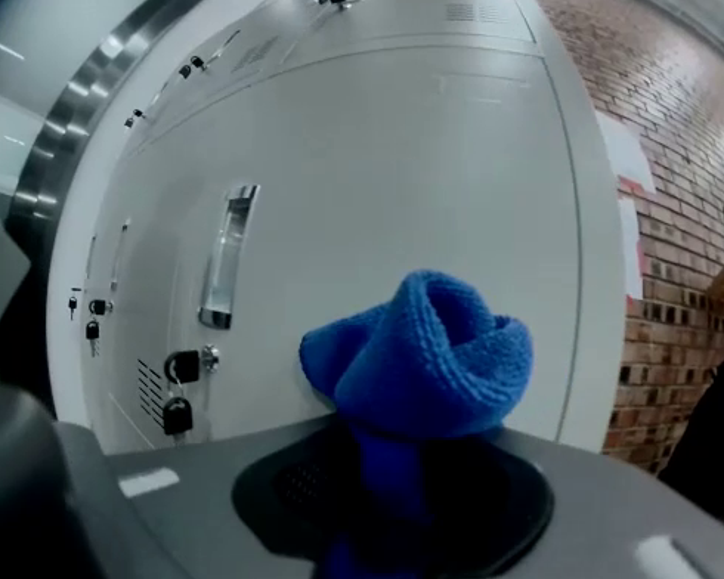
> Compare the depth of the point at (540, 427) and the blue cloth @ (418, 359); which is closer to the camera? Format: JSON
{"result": "blue cloth @ (418, 359)"}
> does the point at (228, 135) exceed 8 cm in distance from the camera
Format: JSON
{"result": true}
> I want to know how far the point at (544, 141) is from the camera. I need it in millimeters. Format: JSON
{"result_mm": 93}
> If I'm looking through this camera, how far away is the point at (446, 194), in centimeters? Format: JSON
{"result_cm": 10.8}
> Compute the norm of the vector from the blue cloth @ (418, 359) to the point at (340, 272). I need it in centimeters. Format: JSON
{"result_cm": 7.7}
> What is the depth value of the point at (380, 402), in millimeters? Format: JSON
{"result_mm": 66}
